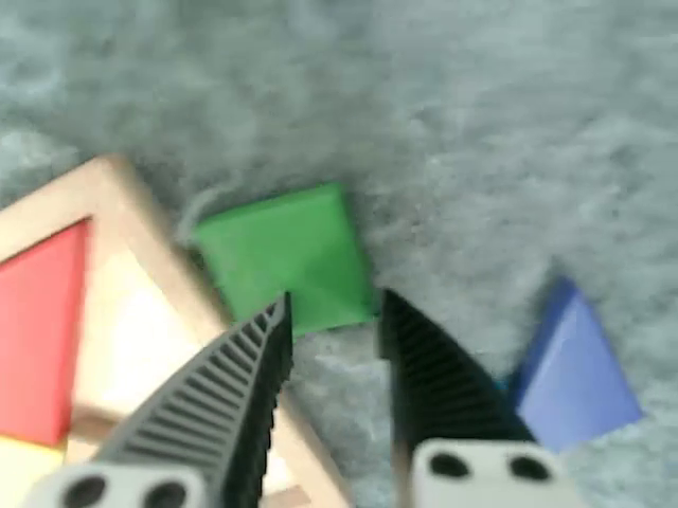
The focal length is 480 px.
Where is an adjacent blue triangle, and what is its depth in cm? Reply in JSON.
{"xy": [573, 394], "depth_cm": 12.7}
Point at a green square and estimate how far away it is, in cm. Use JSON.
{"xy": [292, 242], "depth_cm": 11.1}
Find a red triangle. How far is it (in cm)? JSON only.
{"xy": [40, 279], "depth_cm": 11.4}
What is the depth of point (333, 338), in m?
0.130
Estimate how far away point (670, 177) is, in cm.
11.3
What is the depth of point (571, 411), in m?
0.129
